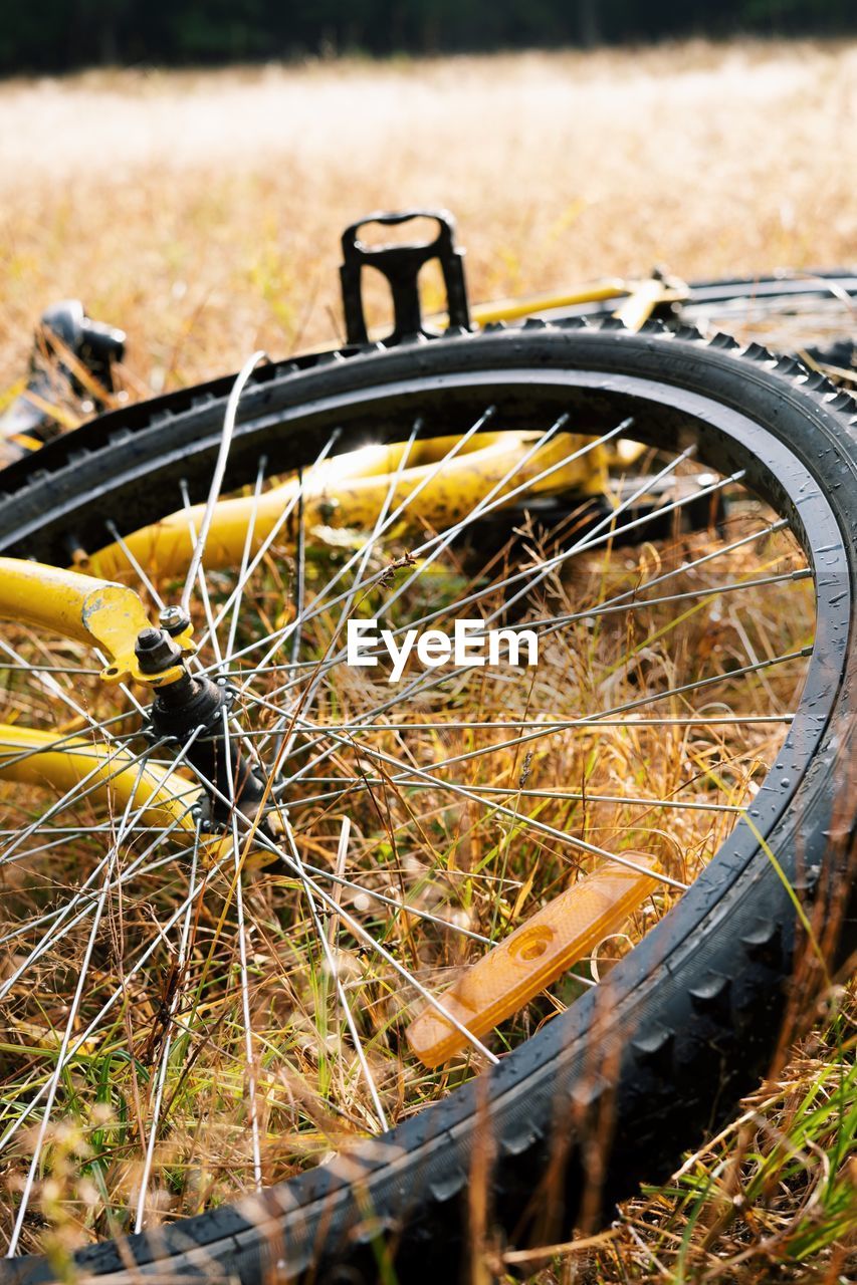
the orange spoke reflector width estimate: 2.8 cm
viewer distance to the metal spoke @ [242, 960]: 77.2 cm
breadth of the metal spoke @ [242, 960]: 0.2 cm
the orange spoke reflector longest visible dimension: 14.3 cm
